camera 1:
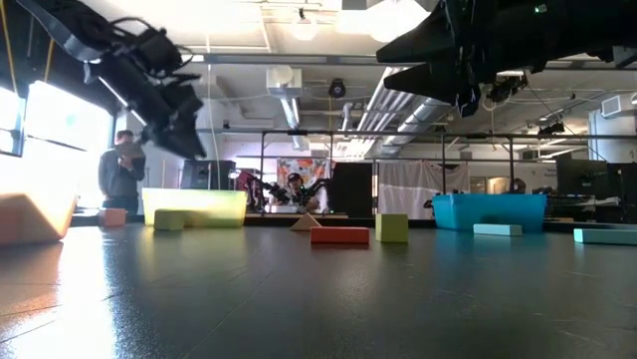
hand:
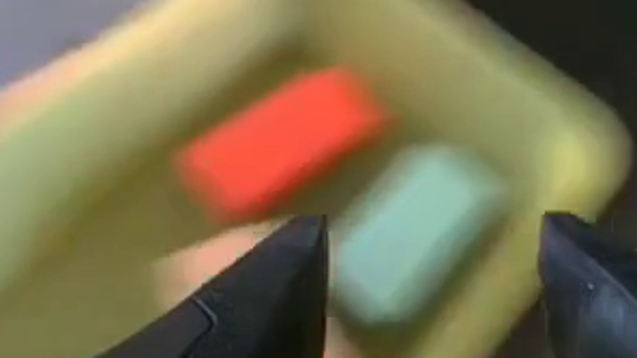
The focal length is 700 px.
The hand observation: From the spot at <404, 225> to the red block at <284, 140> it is 5 centimetres.
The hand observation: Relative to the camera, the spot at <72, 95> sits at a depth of 21 centimetres.
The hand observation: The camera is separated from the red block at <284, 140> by 23 centimetres.
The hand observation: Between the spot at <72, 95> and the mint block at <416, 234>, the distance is 11 centimetres.
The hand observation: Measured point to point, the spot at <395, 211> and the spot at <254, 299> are 14 centimetres apart.
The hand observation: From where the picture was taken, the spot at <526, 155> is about 22 centimetres away.
